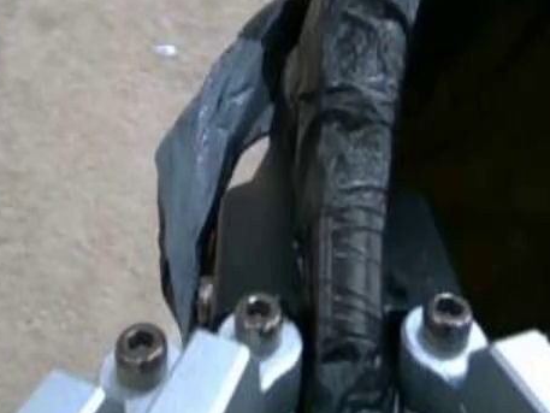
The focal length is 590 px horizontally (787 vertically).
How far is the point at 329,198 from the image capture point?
10.3cm

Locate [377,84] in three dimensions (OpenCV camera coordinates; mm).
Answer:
(19, -17, 106)

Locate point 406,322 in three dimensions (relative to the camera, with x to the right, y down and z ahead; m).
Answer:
(0.022, 0.015, 0.100)

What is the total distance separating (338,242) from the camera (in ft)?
0.33

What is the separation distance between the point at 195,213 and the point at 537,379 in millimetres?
80

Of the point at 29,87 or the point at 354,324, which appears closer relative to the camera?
the point at 354,324

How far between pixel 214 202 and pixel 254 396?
0.05 m

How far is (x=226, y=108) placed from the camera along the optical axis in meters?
0.14

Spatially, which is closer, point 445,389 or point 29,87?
point 445,389

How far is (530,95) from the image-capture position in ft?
0.62

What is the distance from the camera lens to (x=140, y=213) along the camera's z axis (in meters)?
0.55

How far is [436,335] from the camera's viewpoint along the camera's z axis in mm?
96

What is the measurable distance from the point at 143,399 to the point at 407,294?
48 millimetres

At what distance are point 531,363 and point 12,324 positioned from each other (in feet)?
1.51

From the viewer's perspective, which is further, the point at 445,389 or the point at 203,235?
the point at 203,235

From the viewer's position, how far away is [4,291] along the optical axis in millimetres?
474

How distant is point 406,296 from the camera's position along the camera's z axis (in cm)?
10.7

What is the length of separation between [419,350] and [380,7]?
4.7cm

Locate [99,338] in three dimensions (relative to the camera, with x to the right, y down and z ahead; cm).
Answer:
(-14.7, 8.3, 49.0)

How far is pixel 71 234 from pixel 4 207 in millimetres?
59

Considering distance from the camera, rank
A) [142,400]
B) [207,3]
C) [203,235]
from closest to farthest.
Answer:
1. [142,400]
2. [203,235]
3. [207,3]

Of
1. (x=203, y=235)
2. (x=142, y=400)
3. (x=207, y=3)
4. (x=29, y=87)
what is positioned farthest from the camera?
(x=207, y=3)

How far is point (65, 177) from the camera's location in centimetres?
53.4
